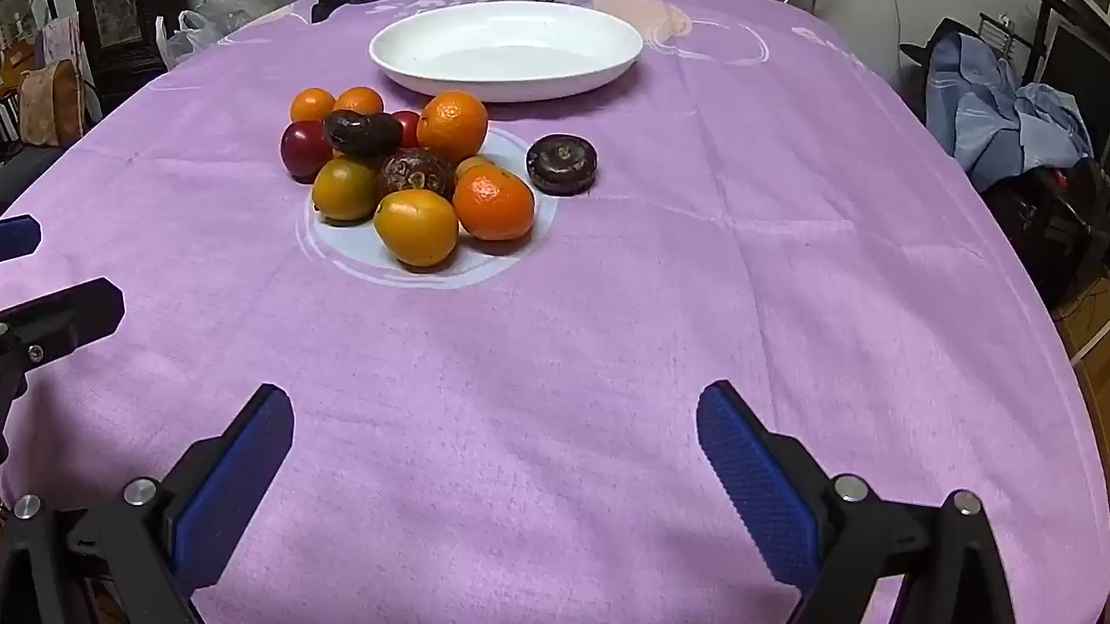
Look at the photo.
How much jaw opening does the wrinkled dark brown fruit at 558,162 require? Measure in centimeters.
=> around 4.2 centimeters
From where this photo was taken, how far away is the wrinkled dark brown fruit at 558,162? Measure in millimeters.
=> around 286 millimeters
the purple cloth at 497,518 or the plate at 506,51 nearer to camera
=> the purple cloth
